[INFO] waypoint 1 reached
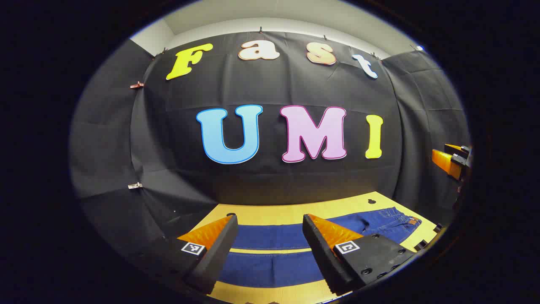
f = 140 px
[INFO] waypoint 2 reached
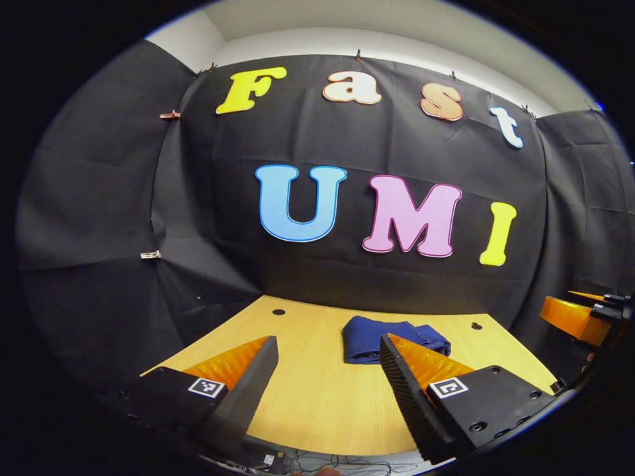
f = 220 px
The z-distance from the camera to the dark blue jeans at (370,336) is 608 millimetres.
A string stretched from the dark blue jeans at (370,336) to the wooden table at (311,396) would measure 311 millimetres.
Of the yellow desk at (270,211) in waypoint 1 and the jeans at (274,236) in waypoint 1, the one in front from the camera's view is the jeans.
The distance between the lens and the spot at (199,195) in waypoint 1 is 755 millimetres.
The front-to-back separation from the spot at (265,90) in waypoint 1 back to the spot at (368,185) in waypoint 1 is 101 millimetres.
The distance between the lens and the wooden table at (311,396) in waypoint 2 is 374 millimetres.
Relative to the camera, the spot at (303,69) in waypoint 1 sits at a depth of 594 millimetres.
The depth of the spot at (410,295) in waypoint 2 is 778 millimetres.
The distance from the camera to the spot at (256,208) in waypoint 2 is 795 millimetres.
